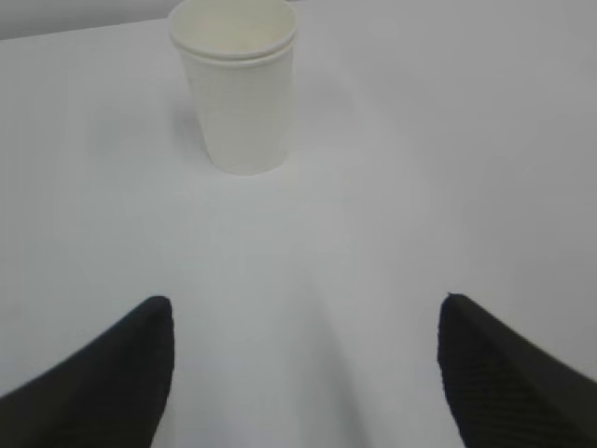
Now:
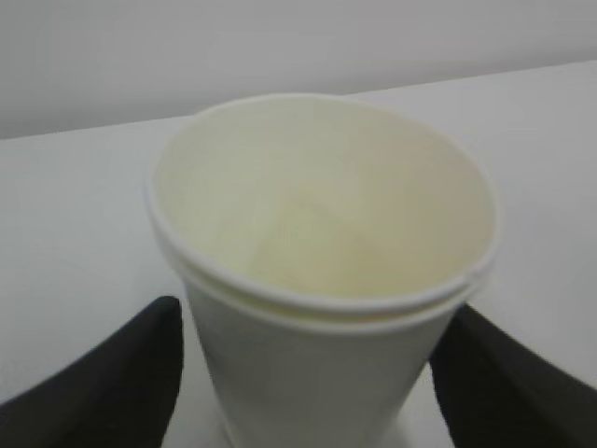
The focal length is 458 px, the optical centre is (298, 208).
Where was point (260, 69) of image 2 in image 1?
out of view
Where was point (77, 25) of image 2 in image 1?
out of view
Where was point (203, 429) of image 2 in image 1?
[199, 158]
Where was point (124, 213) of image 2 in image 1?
[156, 73]
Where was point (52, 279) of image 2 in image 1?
[121, 103]
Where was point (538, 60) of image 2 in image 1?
out of view
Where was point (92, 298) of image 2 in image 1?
[143, 111]
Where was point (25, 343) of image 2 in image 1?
[112, 128]
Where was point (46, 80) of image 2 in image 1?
out of view
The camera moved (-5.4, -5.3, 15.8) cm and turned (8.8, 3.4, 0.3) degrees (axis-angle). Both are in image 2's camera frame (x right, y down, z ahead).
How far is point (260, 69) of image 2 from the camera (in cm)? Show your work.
Match in image 1: out of view, so can't triangulate
Estimated depth: about 33.2 cm
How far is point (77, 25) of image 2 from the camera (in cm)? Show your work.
Match in image 1: out of view, so can't triangulate
Estimated depth: about 27.5 cm
